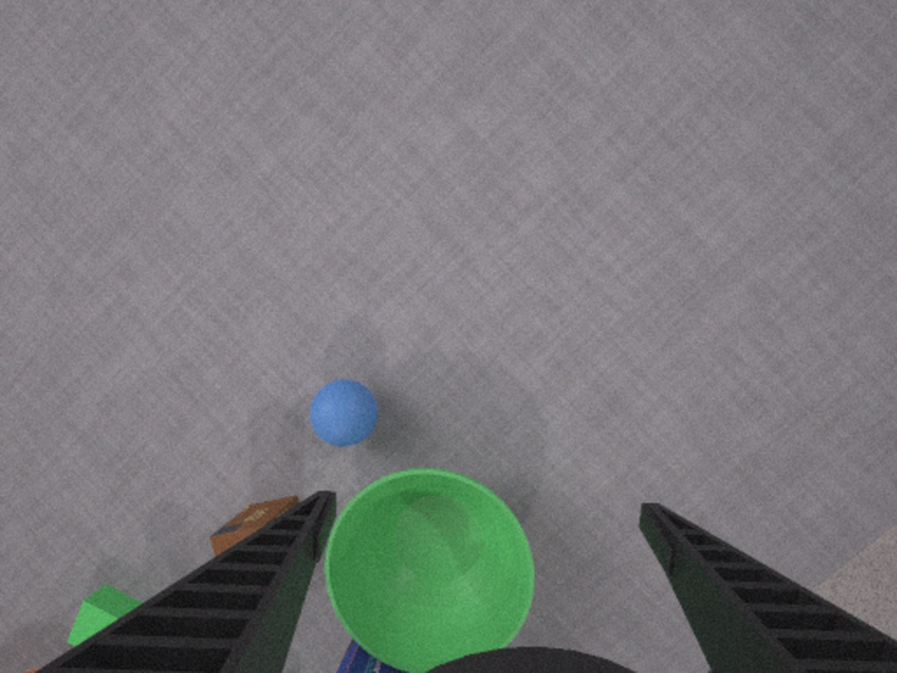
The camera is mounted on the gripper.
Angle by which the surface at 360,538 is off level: 55°
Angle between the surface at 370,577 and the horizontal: 53°
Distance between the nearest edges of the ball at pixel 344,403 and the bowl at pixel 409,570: 2.8 cm
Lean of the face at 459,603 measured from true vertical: 42°
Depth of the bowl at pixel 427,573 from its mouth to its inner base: 4.9 cm
